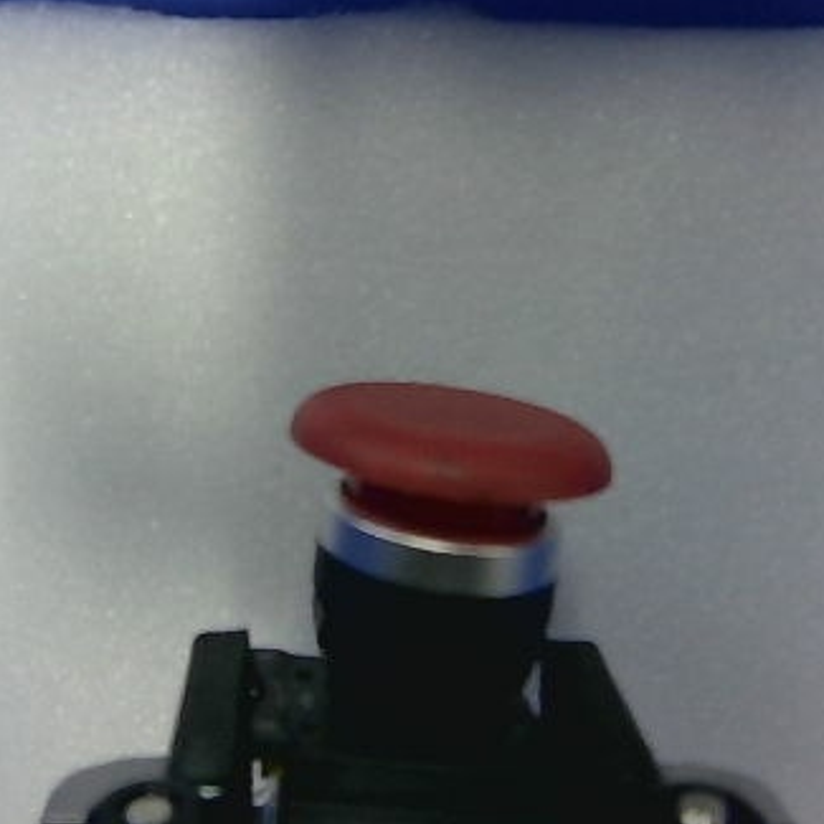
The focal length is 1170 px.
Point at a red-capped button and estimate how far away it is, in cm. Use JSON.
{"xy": [412, 442], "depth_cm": 14.7}
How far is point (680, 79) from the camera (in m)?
0.21
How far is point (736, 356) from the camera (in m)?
0.21
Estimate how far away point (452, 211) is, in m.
0.21
